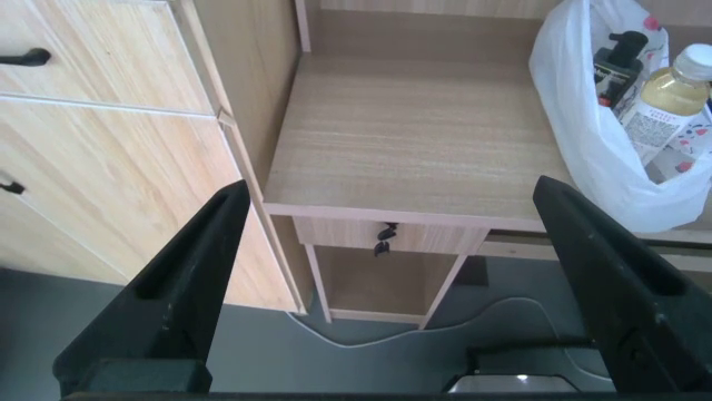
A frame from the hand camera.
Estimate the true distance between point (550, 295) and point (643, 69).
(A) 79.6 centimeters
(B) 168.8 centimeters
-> A
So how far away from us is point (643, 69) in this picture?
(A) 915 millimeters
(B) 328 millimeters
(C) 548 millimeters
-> C
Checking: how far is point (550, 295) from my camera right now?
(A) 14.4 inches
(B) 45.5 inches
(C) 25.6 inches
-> B
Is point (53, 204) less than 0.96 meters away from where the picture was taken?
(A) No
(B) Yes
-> B
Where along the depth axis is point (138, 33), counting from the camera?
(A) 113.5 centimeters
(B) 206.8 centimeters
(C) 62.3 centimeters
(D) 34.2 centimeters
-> D
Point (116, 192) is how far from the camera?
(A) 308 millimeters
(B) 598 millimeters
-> B
